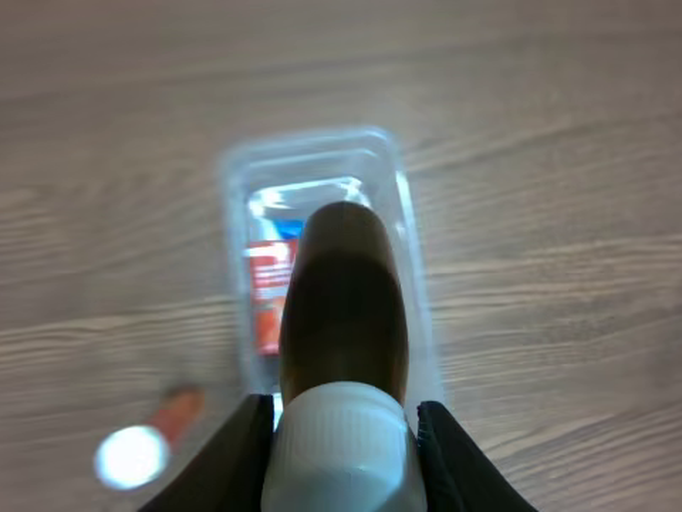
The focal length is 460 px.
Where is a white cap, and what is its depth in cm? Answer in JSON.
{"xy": [343, 464], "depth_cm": 7.1}
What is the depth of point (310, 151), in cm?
43.7
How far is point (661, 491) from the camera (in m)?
0.436
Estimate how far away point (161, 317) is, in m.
0.411
